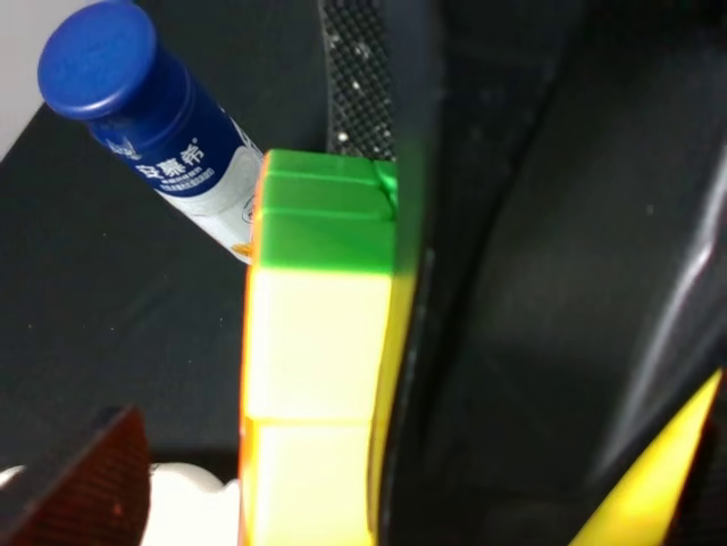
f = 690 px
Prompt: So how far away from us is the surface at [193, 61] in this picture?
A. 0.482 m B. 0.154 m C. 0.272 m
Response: A.

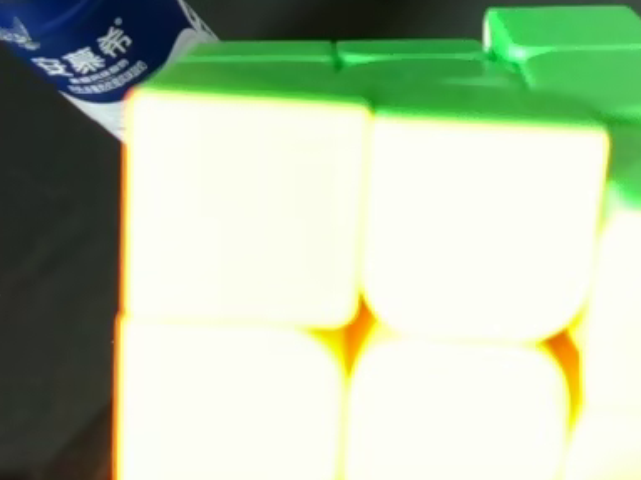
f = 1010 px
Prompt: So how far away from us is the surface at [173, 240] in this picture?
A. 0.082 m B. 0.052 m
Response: A.

